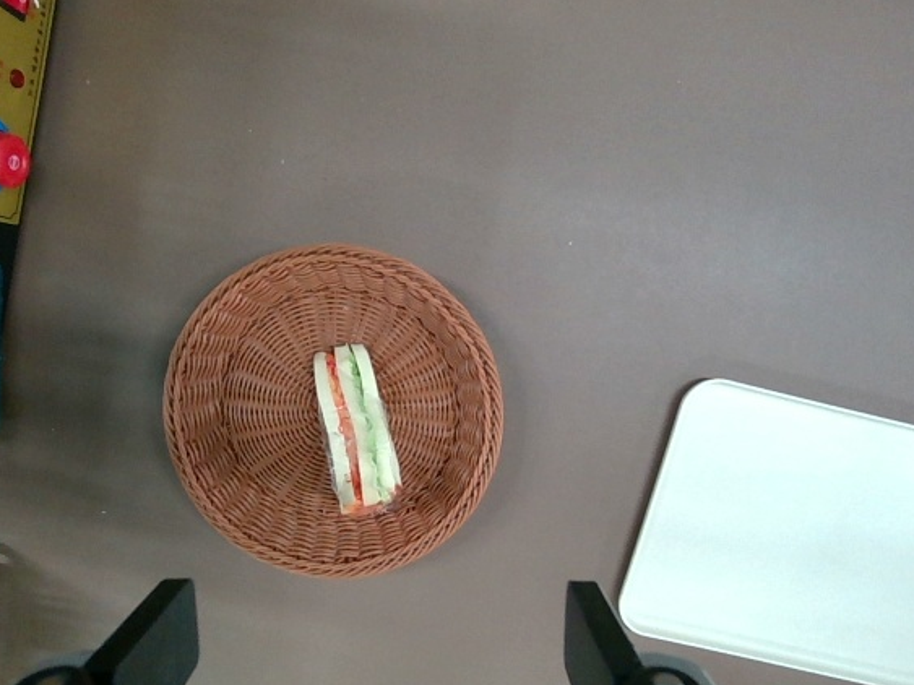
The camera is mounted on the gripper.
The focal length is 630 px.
The basket appears at a camera distance of 23.3 in.
The true width of the basket is 11.6 in.
The sandwich is roughly 2.0 in across.
